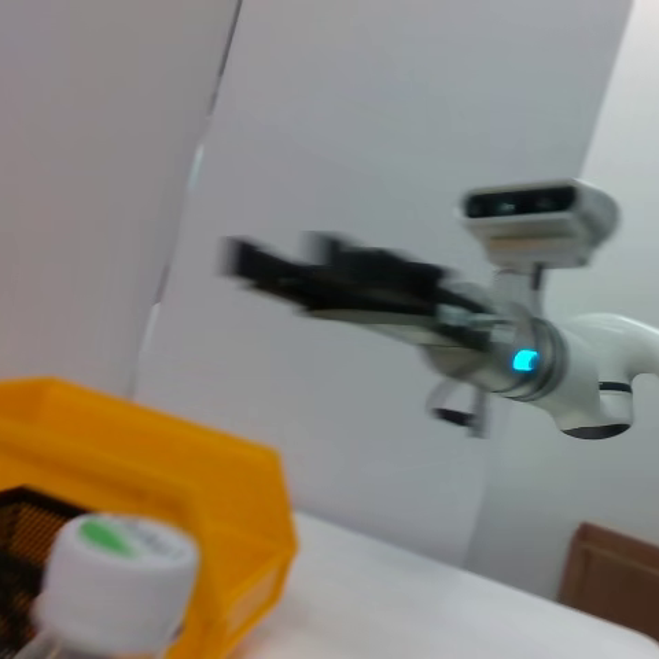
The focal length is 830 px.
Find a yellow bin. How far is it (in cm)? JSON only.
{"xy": [98, 452], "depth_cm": 46.2}
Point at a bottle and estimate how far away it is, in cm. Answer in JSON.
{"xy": [120, 570], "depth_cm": 17.3}
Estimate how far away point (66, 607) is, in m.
0.173
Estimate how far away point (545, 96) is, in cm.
84.1
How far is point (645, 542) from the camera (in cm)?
259.0
